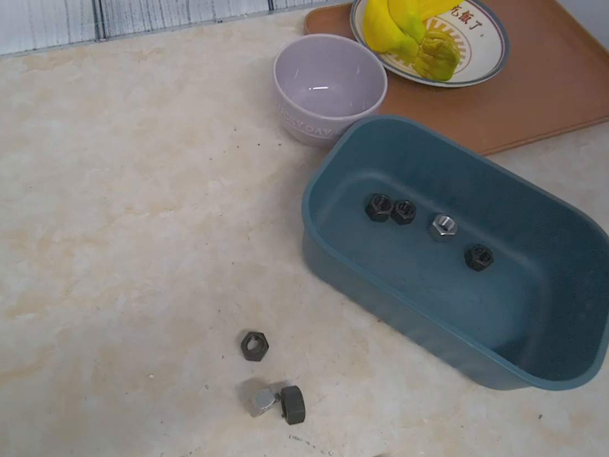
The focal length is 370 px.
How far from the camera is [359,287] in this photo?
0.30 meters

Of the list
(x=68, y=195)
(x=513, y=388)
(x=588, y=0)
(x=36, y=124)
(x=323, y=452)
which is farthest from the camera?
(x=588, y=0)

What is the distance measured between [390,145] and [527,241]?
0.495ft

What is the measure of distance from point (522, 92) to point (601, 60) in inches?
5.57

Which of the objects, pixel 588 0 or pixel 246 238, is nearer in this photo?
pixel 246 238

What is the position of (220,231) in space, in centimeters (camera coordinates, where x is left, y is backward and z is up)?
(8.1, -34.6, -0.4)

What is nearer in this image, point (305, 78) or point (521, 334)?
point (521, 334)

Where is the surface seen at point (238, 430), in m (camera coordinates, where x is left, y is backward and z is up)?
(0.050, -0.263, -0.142)

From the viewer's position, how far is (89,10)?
45.1 cm

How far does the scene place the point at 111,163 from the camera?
36.0cm

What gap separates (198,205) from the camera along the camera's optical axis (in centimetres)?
35.5

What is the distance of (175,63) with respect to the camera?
0.45m

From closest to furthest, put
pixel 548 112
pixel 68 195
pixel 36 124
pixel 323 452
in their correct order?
1. pixel 323 452
2. pixel 68 195
3. pixel 36 124
4. pixel 548 112

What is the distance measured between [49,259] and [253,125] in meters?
0.24

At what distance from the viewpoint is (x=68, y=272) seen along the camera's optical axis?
0.29 meters

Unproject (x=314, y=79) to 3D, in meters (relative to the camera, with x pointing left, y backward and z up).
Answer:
(-0.007, -0.436, 0.150)

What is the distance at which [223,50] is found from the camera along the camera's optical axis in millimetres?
478

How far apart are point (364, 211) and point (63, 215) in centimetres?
28.8

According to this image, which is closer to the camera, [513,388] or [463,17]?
[513,388]

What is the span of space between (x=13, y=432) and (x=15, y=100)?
1.059 feet

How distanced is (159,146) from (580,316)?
1.308ft

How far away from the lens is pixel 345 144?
345 mm

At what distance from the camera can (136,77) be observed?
0.43m
